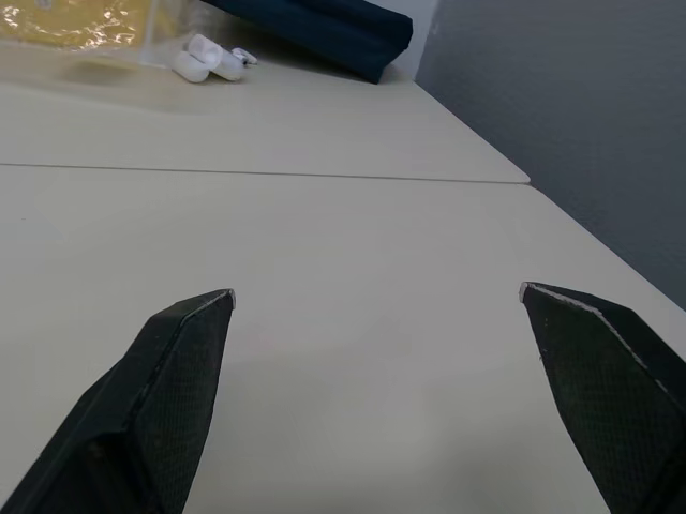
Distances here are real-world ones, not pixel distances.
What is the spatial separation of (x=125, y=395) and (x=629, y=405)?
0.254 feet

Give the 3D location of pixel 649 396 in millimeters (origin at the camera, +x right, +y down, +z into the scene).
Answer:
(46, 21, 62)

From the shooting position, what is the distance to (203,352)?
0.262ft

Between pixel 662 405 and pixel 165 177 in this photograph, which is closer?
pixel 662 405

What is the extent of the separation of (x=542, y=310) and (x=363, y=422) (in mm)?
67

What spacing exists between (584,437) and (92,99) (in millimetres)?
337

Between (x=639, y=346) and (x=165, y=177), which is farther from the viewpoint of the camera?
(x=165, y=177)

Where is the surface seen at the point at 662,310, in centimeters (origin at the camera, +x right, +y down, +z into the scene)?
(18.5, 3.0, 24.1)

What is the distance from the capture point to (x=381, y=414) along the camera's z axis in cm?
13.5

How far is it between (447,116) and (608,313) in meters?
0.466

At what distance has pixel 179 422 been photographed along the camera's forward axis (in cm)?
6.9

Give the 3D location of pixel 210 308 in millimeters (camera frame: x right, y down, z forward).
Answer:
(-28, 10, 87)

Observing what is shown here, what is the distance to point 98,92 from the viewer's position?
29.6 centimetres

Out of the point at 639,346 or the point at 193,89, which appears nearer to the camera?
the point at 639,346

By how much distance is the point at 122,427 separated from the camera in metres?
0.056

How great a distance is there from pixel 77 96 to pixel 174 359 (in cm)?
29.6

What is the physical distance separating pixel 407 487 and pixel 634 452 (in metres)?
0.069

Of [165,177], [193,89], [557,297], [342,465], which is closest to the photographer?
[557,297]

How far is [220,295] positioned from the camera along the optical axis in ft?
0.313

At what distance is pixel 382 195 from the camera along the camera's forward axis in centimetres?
28.1

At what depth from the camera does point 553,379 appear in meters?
0.089

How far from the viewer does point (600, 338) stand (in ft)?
0.241

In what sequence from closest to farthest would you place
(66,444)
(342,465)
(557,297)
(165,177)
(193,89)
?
(66,444) < (557,297) < (342,465) < (165,177) < (193,89)
